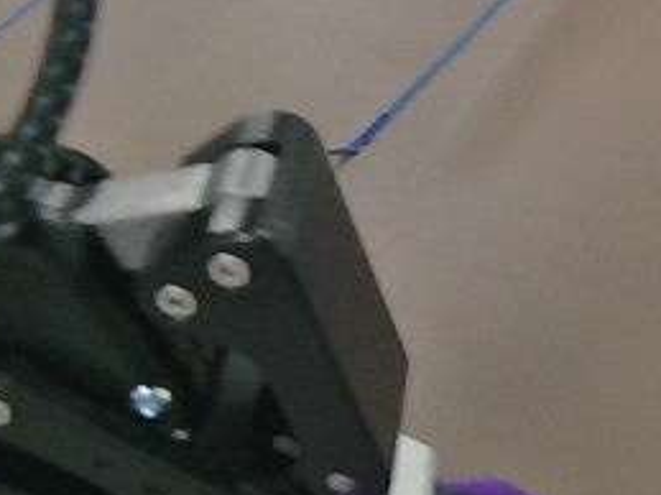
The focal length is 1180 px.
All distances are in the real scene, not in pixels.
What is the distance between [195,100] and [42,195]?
1.954ft

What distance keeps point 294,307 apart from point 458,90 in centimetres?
52.5

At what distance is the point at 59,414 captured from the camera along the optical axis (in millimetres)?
211

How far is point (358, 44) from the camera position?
0.765m

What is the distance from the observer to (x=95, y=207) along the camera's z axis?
20.4cm

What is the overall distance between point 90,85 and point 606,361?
451 mm

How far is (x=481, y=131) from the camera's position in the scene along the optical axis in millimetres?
674

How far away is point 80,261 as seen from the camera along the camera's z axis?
0.202 m

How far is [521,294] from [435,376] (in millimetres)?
61

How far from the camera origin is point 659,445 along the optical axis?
0.511 metres

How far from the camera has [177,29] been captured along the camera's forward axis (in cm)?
85.0

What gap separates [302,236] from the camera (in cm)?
19.3

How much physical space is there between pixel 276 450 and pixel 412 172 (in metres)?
0.461

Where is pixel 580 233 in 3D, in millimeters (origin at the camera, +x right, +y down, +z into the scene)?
(129, -7, 601)

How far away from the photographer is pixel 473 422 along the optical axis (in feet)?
1.828

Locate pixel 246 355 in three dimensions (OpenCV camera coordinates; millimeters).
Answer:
(-14, 19, 203)

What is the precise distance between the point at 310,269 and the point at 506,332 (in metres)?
0.399

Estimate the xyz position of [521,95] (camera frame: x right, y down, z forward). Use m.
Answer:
(0.111, -0.088, 0.679)
